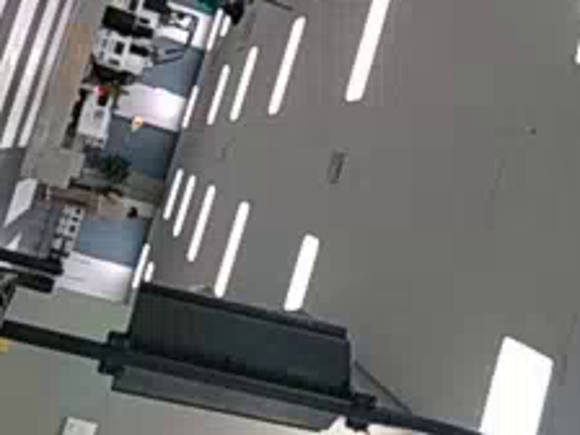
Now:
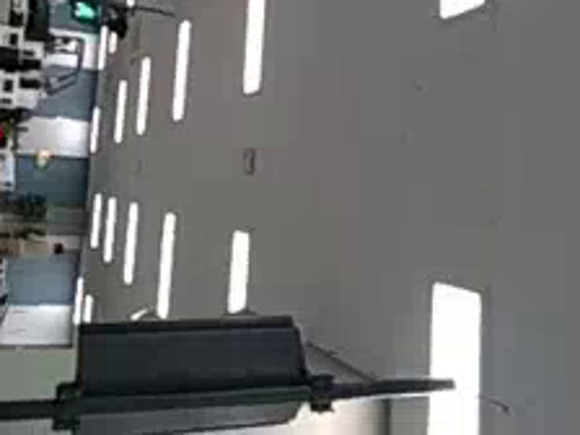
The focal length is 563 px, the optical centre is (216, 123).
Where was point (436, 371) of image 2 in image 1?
[484, 426]
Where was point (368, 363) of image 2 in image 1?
[415, 401]
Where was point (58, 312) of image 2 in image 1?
[119, 271]
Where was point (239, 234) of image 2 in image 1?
[309, 239]
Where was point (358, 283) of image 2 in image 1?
[422, 316]
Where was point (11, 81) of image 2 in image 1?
[123, 44]
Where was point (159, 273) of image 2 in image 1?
[222, 257]
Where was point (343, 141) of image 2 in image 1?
[437, 168]
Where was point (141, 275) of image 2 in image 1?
[204, 255]
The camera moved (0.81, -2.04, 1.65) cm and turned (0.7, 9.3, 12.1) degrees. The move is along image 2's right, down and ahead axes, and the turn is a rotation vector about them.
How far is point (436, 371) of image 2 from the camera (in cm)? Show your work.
Same point in image 1: (484, 426)
Lens distortion: small
Corrected for the turn = (484, 426) rotated by (-0.7, -9.3, -12.1) degrees = (434, 364)
Disparity in y = 364 - 371 = -7 px, too small to triangulate
Estimated depth ≈ 233.8 cm
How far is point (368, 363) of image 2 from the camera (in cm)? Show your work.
Same point in image 1: (415, 401)
Lens distortion: small
Corrected for the turn = (415, 401) rotated by (-0.7, -9.3, -12.1) degrees = (370, 359)
Disparity in y = 359 - 363 = -4 px, too small to triangulate
Estimated depth ≈ 278.3 cm
